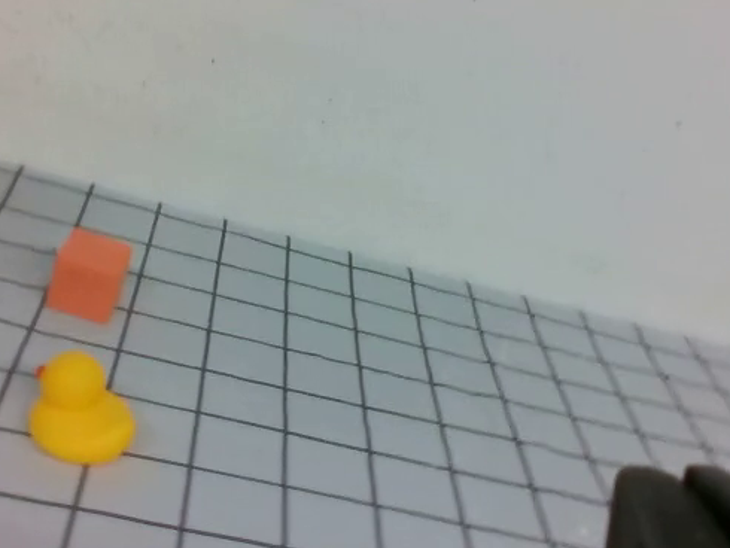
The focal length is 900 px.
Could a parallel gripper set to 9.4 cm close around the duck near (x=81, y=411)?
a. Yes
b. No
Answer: a. Yes
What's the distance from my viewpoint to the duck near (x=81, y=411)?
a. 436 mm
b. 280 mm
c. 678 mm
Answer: a. 436 mm
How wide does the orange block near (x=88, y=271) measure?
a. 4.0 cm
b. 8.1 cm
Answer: a. 4.0 cm
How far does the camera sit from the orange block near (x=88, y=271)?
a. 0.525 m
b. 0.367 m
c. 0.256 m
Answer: a. 0.525 m
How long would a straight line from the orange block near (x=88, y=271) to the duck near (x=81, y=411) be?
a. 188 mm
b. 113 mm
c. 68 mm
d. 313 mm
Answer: b. 113 mm
